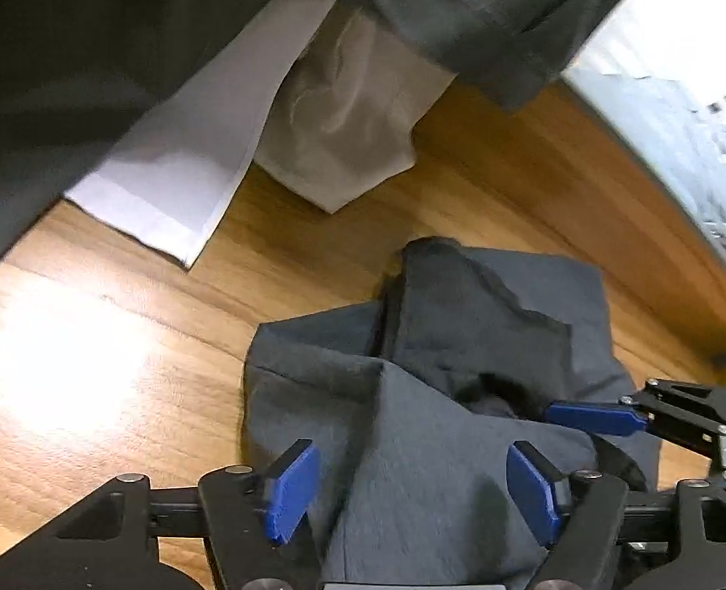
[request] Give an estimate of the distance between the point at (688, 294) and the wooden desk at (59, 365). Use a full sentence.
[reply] Measured in 3D, the distance from the point at (688, 294) to the wooden desk at (59, 365) is 687 millimeters.
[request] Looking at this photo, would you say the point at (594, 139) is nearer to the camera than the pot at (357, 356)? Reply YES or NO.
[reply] No pot in view, so I can't say.
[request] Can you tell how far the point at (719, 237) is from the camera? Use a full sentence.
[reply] The estimated depth of the point at (719, 237) from the camera is 498 millimeters.
